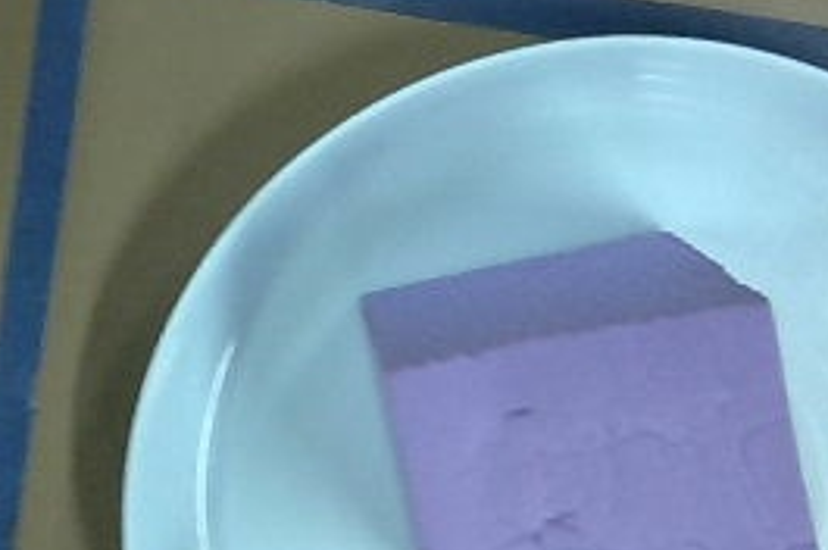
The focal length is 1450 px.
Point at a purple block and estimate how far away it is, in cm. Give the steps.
Position in the image: (598, 470)
Edge pixels: (411, 515), (793, 432)
Span in pixels = sqrt((793 - 411)^2 + (515 - 432)^2) = 391 px
Real span: about 6.2 cm
Distance from the camera = focal length * real span / span in pixels = 1450 * 6.2 / 391 = 23.0 cm
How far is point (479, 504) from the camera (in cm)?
23.5
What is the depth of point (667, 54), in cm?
27.1
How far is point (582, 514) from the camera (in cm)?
23.4
